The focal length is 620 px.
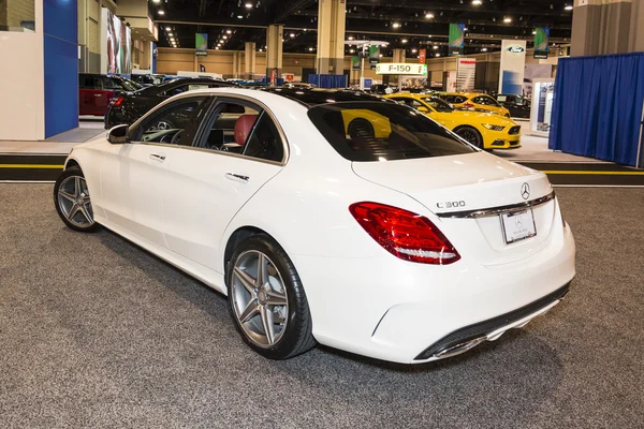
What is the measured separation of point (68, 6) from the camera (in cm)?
1623

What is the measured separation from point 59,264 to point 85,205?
922 millimetres

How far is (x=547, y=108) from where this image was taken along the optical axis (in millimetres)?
22516

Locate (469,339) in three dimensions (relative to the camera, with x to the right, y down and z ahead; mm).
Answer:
(679, 575, 2867)

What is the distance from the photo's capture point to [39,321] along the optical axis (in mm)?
3926

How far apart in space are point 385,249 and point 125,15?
39.9 metres

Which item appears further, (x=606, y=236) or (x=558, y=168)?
(x=558, y=168)

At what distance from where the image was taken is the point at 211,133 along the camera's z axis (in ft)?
14.8

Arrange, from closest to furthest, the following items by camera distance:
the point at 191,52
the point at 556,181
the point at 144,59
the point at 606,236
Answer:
the point at 606,236
the point at 556,181
the point at 144,59
the point at 191,52

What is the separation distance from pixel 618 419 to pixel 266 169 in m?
2.16

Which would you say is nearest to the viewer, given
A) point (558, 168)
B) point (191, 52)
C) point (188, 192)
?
point (188, 192)

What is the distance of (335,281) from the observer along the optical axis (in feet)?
9.54

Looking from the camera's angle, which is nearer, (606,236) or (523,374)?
(523,374)

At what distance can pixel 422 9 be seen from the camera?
37906mm

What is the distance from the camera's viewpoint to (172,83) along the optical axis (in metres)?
13.6

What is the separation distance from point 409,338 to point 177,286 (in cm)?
238

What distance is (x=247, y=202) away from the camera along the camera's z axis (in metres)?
3.47

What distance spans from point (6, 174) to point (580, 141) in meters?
13.0

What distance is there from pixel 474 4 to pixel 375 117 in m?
36.7

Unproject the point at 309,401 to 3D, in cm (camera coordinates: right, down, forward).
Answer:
(-6, 92, 305)

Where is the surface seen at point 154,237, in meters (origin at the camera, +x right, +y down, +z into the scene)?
(-1.22, 0.17, 4.52)

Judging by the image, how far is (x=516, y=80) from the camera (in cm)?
3606

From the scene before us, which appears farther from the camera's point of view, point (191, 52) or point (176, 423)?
point (191, 52)
